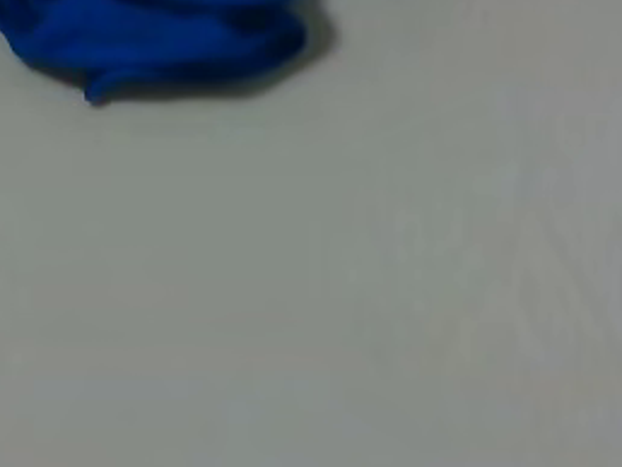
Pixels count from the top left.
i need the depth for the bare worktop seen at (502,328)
45.5 cm.
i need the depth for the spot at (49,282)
45.4 cm.
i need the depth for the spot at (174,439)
42.3 cm.
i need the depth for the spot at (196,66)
49.6 cm.
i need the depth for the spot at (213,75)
50.4 cm.
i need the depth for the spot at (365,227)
47.6 cm.
